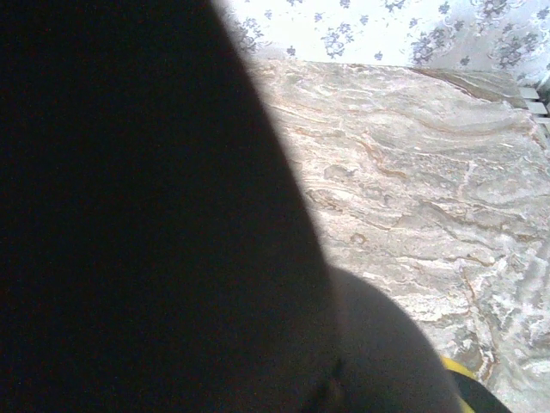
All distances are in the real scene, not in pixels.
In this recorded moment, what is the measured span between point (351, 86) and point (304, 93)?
63 millimetres

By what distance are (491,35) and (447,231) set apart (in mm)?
275

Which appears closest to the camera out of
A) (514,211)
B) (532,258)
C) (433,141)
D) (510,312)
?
(510,312)

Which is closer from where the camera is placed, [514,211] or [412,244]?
[412,244]

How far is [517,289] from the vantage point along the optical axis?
0.29 metres

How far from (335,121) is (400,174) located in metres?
0.10

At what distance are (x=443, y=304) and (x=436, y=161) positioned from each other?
0.16 meters

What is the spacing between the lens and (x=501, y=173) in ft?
1.19

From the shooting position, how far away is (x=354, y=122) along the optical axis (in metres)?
0.40

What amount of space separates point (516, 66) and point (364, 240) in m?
0.35

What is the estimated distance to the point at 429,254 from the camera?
12.19 inches

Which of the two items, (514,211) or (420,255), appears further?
(514,211)

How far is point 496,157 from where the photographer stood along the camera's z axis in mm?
375

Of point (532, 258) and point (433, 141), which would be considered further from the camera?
point (433, 141)

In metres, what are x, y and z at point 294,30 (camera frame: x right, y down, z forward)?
(0.023, -0.221, 0.419)

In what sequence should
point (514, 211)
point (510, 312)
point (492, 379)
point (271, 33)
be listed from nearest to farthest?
point (492, 379) < point (510, 312) < point (514, 211) < point (271, 33)

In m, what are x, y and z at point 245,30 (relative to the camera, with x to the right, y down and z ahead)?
(-0.039, -0.223, 0.422)

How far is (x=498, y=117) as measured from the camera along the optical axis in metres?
0.41

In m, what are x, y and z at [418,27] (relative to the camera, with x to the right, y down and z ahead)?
(0.176, -0.221, 0.409)

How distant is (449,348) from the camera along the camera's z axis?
0.874 feet

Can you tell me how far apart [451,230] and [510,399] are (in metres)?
0.14

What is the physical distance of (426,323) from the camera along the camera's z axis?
0.28 meters

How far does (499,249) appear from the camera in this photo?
12.37 inches
